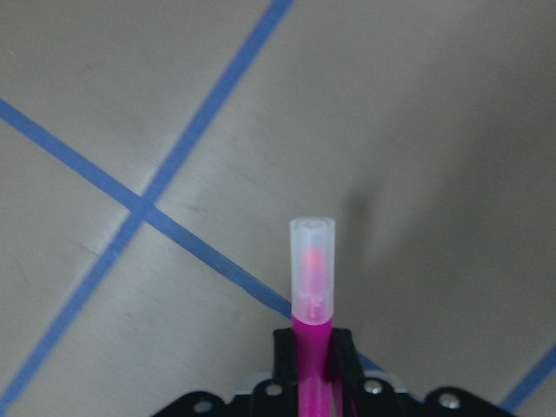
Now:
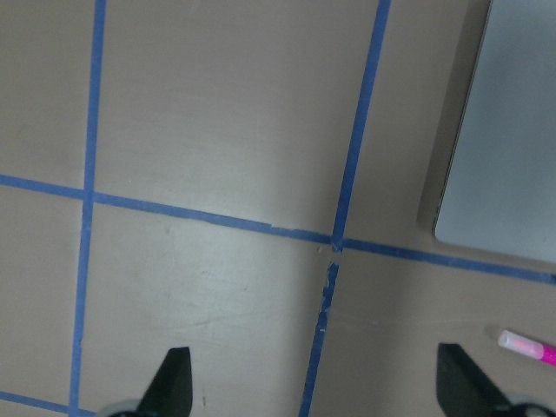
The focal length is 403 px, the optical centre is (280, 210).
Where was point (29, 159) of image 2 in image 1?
[78, 111]
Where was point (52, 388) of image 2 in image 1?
out of view
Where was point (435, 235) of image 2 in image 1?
out of view
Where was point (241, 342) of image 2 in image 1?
out of view
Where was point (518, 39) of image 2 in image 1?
out of view
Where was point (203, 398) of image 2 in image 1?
out of view
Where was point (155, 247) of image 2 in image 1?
[205, 329]
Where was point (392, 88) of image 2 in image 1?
out of view
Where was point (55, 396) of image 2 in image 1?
out of view
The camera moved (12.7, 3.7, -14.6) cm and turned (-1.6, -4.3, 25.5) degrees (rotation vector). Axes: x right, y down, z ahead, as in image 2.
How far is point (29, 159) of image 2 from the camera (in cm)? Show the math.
Match in image 1: (78, 111)
Lens distortion: small
Corrected for the turn = (78, 111) rotated by (1.6, 4.3, -25.5) degrees = (89, 191)
Disparity in x = 89 - 29 = 60 px
Pixels from centre = 89 - 280 = -191 px
Depth = (focal length * move right - pixels from centre * move ahead) / disparity = (403 * 12.7 - (-191) * (-14.6)) / 60 = (5118.1 - 2788.6) / 60 = 2329.5 / 60 = 38.8 cm
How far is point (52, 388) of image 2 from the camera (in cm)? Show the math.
Match in image 1: out of view, so can't triangulate
Depth by eye ~ 42.7 cm
